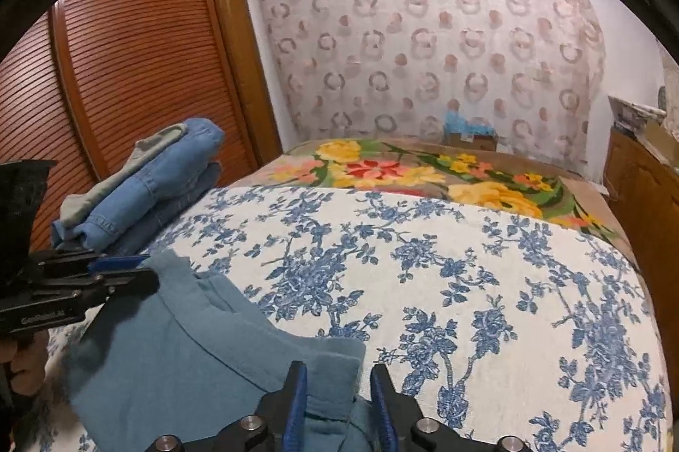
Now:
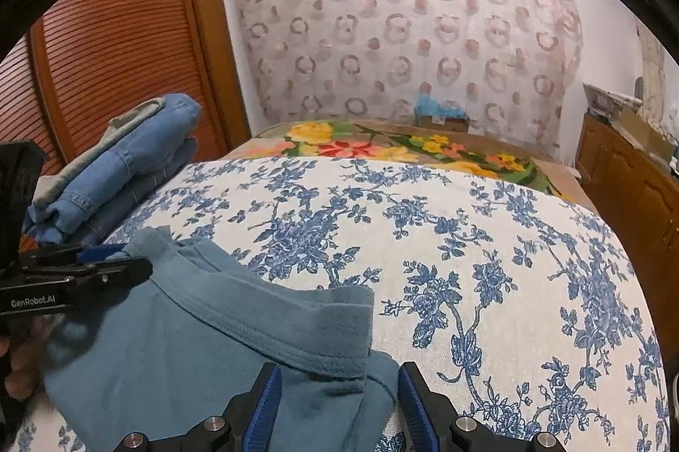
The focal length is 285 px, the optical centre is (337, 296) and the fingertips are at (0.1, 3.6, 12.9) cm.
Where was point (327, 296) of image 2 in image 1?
[323, 344]
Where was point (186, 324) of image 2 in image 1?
[195, 354]
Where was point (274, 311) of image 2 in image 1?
[274, 355]
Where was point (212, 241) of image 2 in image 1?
[226, 277]
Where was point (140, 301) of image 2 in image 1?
[154, 327]
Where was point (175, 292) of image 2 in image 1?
[186, 322]
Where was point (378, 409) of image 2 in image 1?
out of view
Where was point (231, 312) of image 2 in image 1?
[236, 347]
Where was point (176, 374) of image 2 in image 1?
[187, 402]
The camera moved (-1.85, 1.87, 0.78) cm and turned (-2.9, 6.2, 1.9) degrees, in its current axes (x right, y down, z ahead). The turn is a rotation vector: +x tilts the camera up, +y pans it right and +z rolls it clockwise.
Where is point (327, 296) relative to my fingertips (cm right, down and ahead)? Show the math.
Match in image 1: (323, 344)
Lens distortion: small
Corrected for the turn = (323, 344) rotated by (2.9, -6.2, -1.9) degrees = (293, 331)
Disparity in y = 331 - 296 = 35 px
Pixels from centre = 331 - 296 = 35 px
Depth = (focal length · move down - pixels from centre · move ahead) / disparity = (285 · 1.87 - 35 · 0.78) / 35 = (532.95 - 27.3) / 35 = 505.65 / 35 = 14.4 cm
Right of the camera = (x - centre x) · depth / focal length = (327 - 337) · 14.4 / 285 = -0.5 cm
Down from the camera = (y - centre y) · depth / focal length = (296 - 296) · 14.4 / 285 = 0.0 cm
Offset = (right, down, depth) - fingertips = (-0.5, 0.0, 14.4) - (0.1, 3.6, 12.9) = (-0.6, -3.6, 1.5) cm
Is that point where the fingertips would close? no
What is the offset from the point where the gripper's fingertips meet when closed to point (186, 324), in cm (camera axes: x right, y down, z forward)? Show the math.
Match in image 1: (195, 354)
Lens distortion: too large to triangulate
Depth ≈ 14.8 cm
Right of the camera ≈ -8.7 cm
Down from the camera ≈ 1.6 cm
Offset = (right, down, depth) - fingertips = (-8.7, 1.6, 14.8) - (0.1, 3.6, 12.9) = (-8.8, -2.0, 1.9) cm
Is that point where the fingertips would close? no
